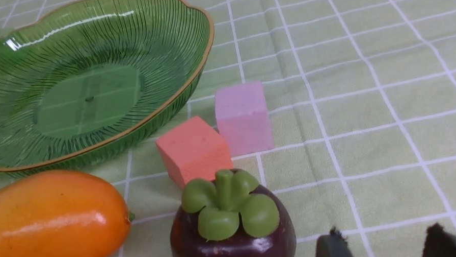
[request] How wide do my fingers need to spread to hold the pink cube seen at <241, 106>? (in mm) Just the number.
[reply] 34
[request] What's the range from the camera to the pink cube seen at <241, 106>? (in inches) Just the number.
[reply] 12.3
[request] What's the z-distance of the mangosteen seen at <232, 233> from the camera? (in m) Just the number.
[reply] 0.212
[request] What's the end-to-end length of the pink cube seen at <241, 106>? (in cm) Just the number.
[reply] 4.8
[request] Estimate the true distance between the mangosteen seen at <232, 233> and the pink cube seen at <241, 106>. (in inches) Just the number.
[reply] 4.8
